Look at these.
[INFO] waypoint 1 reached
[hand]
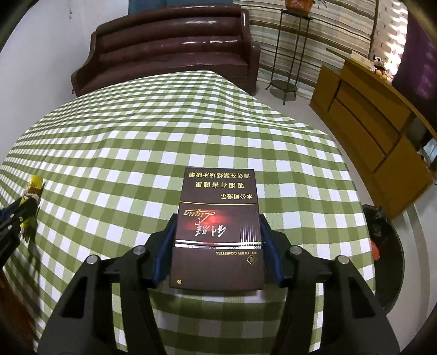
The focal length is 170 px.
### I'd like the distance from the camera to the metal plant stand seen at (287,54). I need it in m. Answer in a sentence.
Relative to the camera, the metal plant stand seen at (287,54) sits at a depth of 1.294m.

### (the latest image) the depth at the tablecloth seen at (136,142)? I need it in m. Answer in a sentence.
The tablecloth seen at (136,142) lies at roughly 0.171m from the camera.

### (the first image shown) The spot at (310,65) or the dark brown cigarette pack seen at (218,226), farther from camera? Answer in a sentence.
When the spot at (310,65) and the dark brown cigarette pack seen at (218,226) are compared by camera distance, the farther is the spot at (310,65).

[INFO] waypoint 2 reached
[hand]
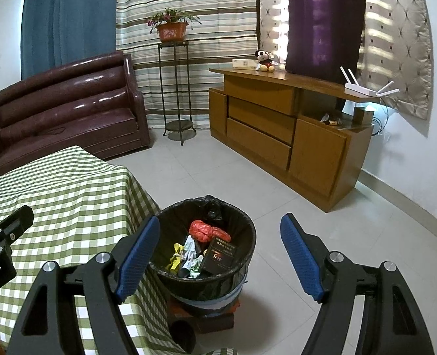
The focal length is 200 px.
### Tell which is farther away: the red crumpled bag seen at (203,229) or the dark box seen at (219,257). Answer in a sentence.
Of the two, the red crumpled bag seen at (203,229) and the dark box seen at (219,257), the farther is the red crumpled bag.

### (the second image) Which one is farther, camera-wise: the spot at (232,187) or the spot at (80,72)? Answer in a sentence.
Between the spot at (232,187) and the spot at (80,72), the one lying at greater depth is the spot at (80,72).

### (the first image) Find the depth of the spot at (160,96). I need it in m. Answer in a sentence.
The distance from the camera to the spot at (160,96) is 0.282m.

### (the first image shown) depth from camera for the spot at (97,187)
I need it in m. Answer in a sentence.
In camera coordinates, the spot at (97,187) has a depth of 0.139m.

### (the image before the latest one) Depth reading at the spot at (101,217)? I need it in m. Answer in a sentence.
The distance from the camera to the spot at (101,217) is 0.122m.

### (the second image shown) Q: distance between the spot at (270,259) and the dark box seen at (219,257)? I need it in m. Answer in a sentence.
The direct distance between the spot at (270,259) and the dark box seen at (219,257) works out to 0.559m.

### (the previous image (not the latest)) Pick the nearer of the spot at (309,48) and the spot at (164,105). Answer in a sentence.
Of the two, the spot at (309,48) and the spot at (164,105), the one nearest the camera is the spot at (164,105).

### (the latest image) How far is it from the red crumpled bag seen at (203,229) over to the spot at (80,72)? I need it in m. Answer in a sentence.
Going straight from the red crumpled bag seen at (203,229) to the spot at (80,72) covers 2.160m.

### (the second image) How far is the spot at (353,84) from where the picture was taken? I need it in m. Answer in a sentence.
In camera coordinates, the spot at (353,84) has a depth of 0.968m.

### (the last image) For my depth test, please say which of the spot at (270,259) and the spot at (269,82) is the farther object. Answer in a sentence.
Comparing how far the spot at (270,259) and the spot at (269,82) are from the camera, the farther is the spot at (269,82).

